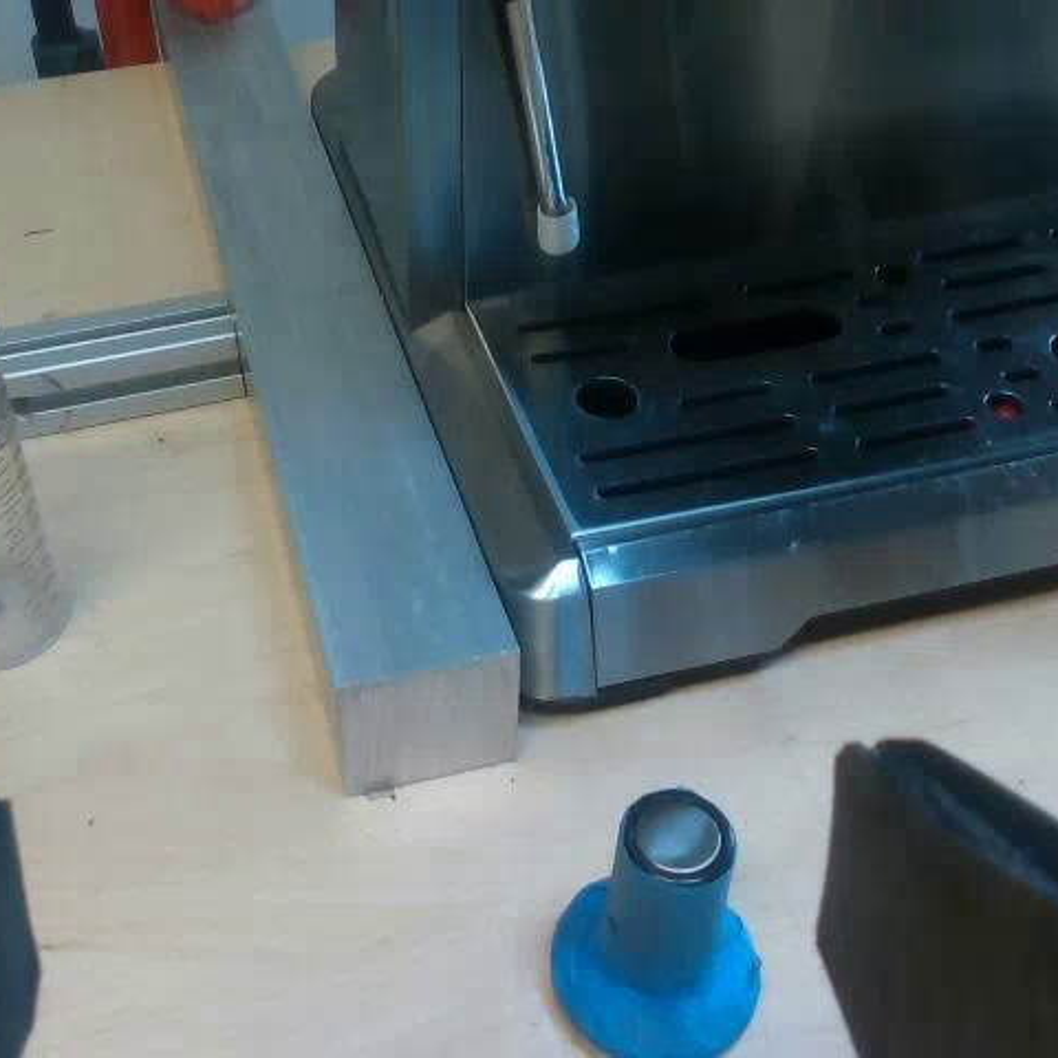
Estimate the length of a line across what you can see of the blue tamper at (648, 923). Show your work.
Real size: about 4.4 cm
Opposite edges: (560, 923), (741, 923)
Size in pixels = 741 - 560 = 181 px
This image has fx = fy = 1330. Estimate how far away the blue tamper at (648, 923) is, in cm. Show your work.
Depth = focal length * real size / size in pixels = 1330 * 4.4 / 181 = 32.3 cm
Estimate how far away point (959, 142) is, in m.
0.446
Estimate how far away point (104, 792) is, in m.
0.385
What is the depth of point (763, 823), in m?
0.364
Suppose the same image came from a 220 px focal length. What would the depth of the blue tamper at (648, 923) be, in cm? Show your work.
Depth = focal length * real size / size in pixels = 220 * 4.4 / 181 = 5.3 cm
